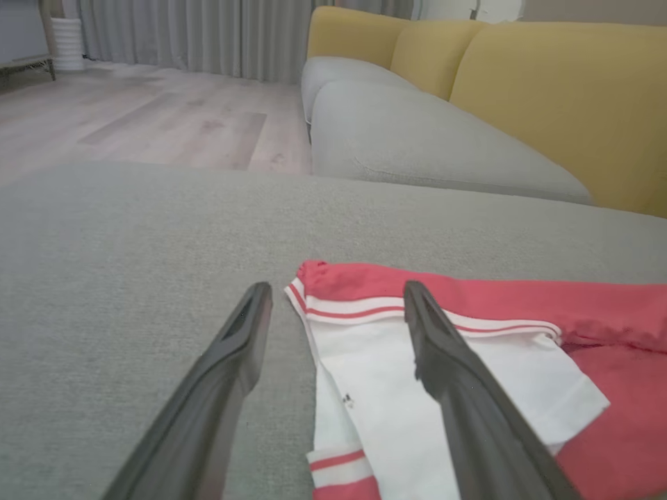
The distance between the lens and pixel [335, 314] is 21.3 cm.
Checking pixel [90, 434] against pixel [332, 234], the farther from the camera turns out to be pixel [332, 234].
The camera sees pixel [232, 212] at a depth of 32.3 cm.
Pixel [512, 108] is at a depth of 109.8 cm.
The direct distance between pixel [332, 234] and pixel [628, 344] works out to 23.7 cm.
